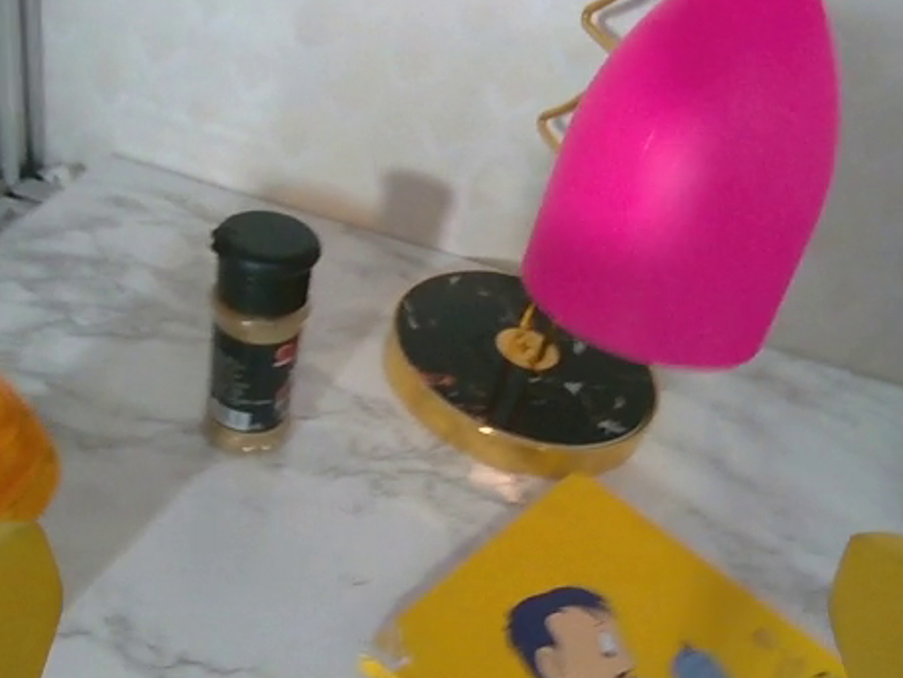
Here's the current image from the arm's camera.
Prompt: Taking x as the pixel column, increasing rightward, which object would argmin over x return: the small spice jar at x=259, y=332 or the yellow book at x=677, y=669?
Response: the small spice jar

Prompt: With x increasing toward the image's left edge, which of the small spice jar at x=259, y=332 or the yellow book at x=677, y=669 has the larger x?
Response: the small spice jar

